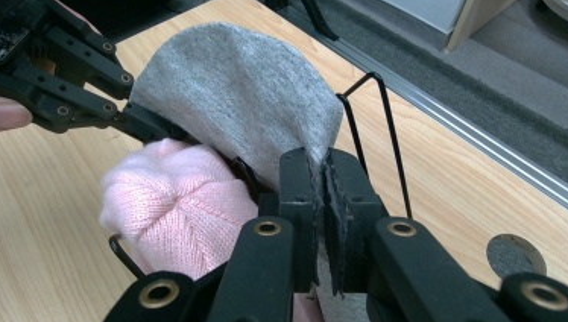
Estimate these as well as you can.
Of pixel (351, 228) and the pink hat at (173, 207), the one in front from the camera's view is pixel (351, 228).
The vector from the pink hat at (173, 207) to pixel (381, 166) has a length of 28.1 centimetres.
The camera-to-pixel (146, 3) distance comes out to 147.5 centimetres.
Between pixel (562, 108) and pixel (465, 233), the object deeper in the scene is pixel (562, 108).
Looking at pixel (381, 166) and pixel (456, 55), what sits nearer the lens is pixel (381, 166).
